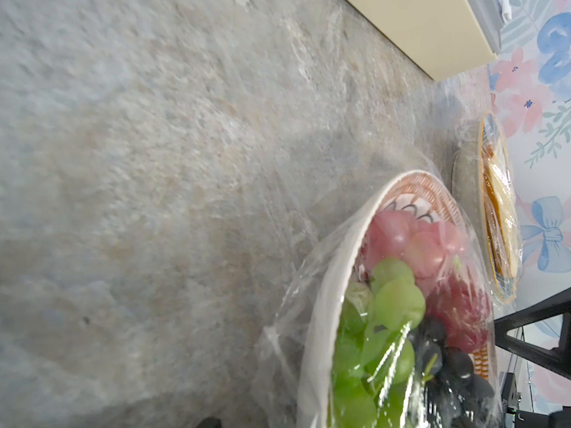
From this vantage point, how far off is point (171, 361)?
0.095 m
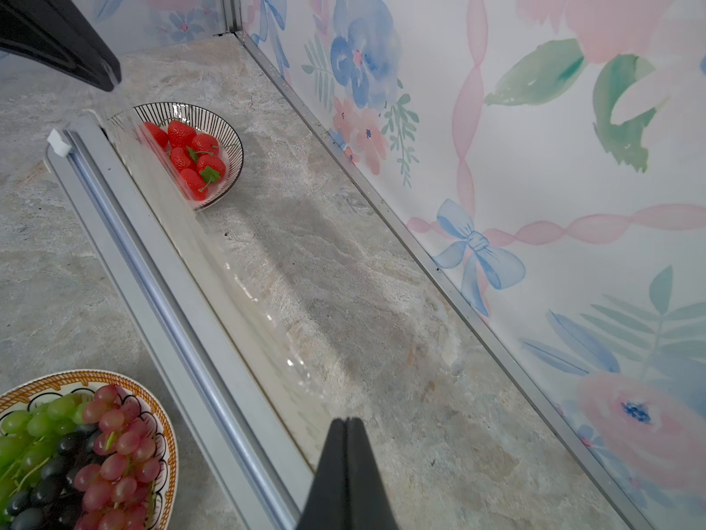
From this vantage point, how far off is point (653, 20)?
0.215 m
